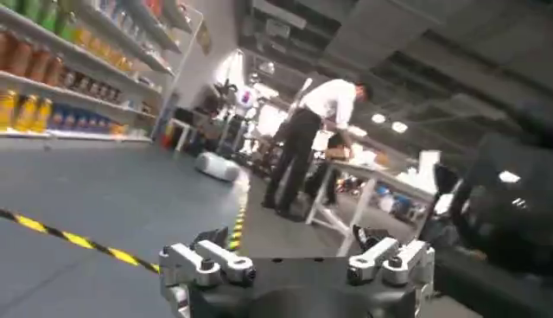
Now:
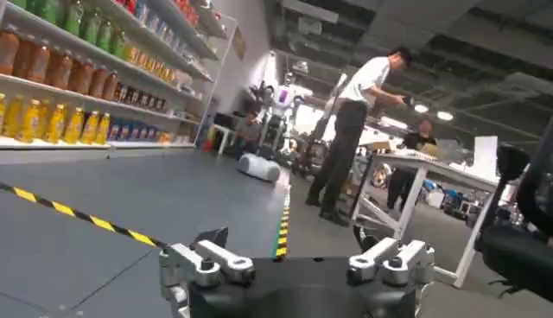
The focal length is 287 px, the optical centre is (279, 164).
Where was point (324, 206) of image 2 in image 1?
[280, 209]
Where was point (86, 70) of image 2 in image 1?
[25, 50]
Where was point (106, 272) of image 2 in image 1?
[29, 279]
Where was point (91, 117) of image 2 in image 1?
[27, 102]
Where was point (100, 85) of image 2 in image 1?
[42, 67]
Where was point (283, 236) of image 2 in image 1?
[236, 239]
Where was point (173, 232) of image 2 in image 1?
[115, 234]
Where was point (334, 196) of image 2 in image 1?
[290, 199]
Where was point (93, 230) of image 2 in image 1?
[18, 230]
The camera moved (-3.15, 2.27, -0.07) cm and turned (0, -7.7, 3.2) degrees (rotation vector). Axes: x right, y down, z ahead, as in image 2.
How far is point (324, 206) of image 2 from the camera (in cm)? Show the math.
Match in image 1: (280, 209)
Lens distortion: small
Corrected for the turn = (280, 209) rotated by (0, 7.7, -3.2) degrees = (321, 208)
Parallax in x = 321 − 324 = -3 px, too small to triangulate
Depth ≈ 303.0 cm
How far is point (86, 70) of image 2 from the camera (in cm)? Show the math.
Match in image 1: (25, 50)
Lens distortion: small
Corrected for the turn = (25, 50) rotated by (0, 7.7, -3.2) degrees = (82, 73)
Parallax in x = 82 − 86 = -4 px, too small to triangulate
Depth ≈ 189.5 cm
